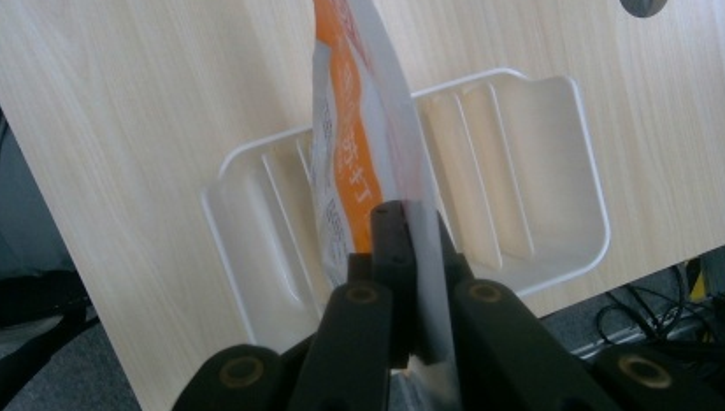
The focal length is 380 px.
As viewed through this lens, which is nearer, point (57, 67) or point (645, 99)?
point (57, 67)

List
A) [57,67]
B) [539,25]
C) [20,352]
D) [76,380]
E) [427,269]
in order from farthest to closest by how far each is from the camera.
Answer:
[76,380]
[20,352]
[539,25]
[57,67]
[427,269]

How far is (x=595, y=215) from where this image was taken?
0.790 ft

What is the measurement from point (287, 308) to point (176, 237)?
0.102 meters

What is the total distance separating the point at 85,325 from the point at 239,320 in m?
0.343

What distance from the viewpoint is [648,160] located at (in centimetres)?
33.3

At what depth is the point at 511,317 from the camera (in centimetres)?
6.5

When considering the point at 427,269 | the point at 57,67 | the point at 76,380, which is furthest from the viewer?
the point at 76,380

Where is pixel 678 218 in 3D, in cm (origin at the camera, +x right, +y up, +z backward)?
(28.9, -1.2, -34.4)

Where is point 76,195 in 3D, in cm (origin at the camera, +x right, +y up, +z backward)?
(-21.5, 0.7, -28.7)

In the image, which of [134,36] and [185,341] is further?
[185,341]

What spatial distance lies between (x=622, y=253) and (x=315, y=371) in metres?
0.377

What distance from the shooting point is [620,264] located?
0.343m

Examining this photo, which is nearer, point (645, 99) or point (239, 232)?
point (239, 232)

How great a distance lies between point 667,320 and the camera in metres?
1.001

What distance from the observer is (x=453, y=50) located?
11.95 inches

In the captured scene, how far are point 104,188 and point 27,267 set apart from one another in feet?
0.562

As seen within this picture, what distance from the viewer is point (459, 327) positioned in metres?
0.068

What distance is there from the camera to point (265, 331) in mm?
276

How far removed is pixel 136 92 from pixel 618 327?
127.6 cm

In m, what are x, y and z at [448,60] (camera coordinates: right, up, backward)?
(0.069, 0.116, -0.304)

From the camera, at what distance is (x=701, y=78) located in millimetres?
329

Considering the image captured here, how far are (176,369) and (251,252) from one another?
11.5 centimetres
